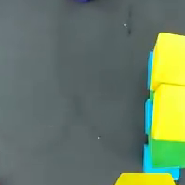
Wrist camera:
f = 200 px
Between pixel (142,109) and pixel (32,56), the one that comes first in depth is pixel (142,109).
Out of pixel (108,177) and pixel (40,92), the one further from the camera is pixel (40,92).
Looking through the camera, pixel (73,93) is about 0.207 m away.
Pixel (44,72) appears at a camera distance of 0.219 m.
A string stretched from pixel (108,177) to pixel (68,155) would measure 0.047 m.
